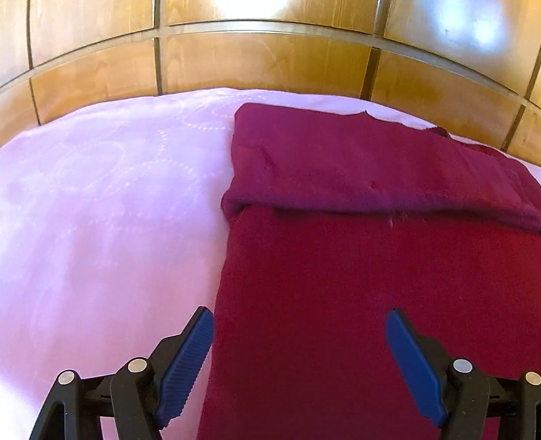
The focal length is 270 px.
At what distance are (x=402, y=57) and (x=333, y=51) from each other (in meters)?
0.13

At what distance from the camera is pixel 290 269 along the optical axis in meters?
0.17

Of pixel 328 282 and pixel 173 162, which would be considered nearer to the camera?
pixel 328 282

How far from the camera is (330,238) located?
0.19m

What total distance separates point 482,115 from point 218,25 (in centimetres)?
55.8

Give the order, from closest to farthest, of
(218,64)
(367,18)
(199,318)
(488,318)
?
(199,318) → (488,318) → (367,18) → (218,64)

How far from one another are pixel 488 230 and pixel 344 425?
0.22 meters

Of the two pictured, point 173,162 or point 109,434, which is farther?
point 173,162

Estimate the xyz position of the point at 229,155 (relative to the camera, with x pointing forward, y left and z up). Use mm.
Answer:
(275, 43, 66)

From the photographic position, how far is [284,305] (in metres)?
0.15

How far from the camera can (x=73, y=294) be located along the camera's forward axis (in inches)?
5.89

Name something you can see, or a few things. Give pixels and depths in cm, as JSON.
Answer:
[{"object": "wooden panel wall", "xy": [301, 58], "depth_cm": 42.0}, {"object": "dark red garment", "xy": [389, 300], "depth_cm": 15.2}, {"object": "pink bedsheet", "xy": [81, 256], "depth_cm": 17.5}]

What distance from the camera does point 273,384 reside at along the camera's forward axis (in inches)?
4.61

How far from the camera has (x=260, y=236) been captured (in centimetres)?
18.5

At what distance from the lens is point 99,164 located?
268 mm

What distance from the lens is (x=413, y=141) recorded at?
0.26m

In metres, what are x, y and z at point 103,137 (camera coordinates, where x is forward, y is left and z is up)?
(0.319, 0.237, 0.118)

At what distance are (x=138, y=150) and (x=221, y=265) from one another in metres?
0.20
